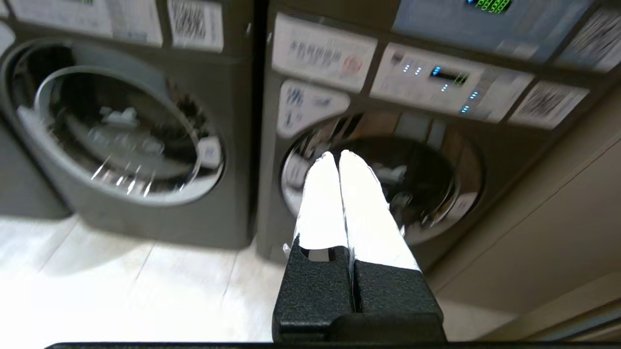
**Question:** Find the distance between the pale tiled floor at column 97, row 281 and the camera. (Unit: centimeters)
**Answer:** 113.8cm

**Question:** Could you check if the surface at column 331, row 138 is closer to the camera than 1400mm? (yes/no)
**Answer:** Yes

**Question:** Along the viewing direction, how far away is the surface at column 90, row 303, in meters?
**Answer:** 1.089m

